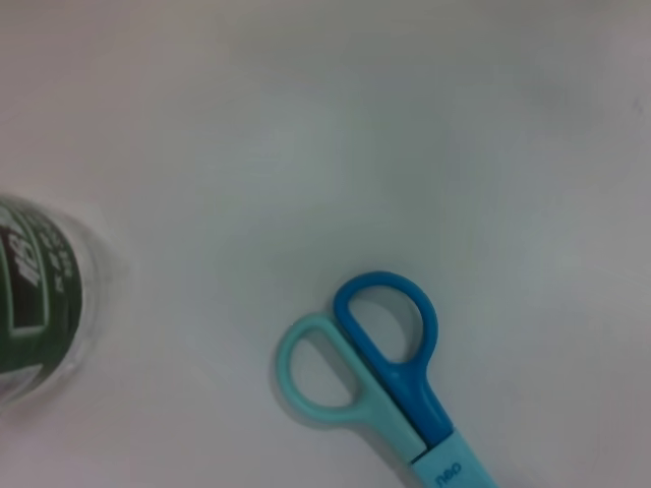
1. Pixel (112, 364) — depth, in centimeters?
19.8 centimeters
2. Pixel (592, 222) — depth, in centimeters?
19.9 centimeters
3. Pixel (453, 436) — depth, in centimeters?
18.8 centimeters
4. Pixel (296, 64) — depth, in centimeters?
20.5 centimeters
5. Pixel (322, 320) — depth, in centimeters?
19.4 centimeters
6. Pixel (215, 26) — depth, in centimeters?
20.7 centimeters
